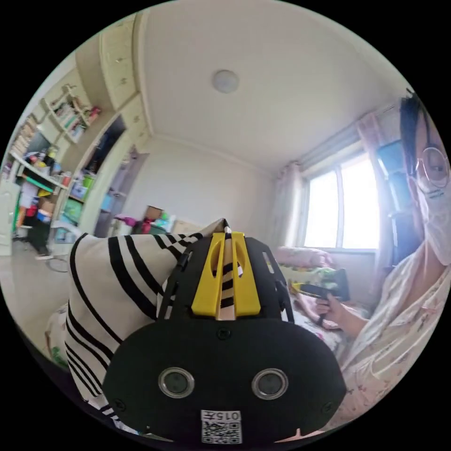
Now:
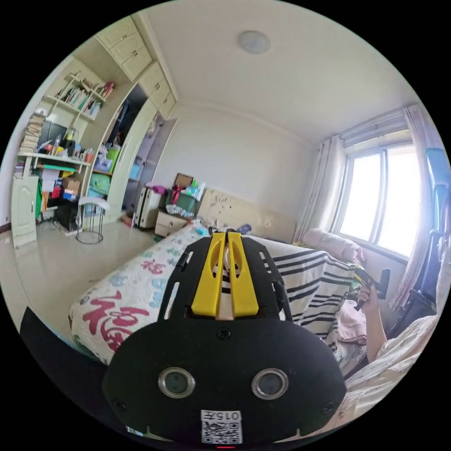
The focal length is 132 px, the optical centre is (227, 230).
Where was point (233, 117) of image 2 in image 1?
[201, 153]
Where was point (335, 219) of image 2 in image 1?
[298, 235]
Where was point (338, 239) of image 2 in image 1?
[305, 251]
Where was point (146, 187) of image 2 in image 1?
[117, 218]
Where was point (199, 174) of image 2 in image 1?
[170, 208]
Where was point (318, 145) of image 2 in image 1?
[277, 174]
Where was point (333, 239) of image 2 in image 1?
[300, 252]
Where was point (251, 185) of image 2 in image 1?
[218, 216]
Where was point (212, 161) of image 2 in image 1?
[181, 194]
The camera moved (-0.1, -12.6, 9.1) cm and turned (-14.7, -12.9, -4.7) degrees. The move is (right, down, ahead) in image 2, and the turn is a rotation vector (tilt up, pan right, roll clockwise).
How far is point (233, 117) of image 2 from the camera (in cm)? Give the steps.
Same point in image 1: (201, 153)
Lens distortion: too large to triangulate
Estimated depth: about 288.1 cm
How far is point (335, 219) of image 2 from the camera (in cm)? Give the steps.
Same point in image 1: (298, 235)
Lens distortion: too large to triangulate
Estimated depth: about 234.6 cm
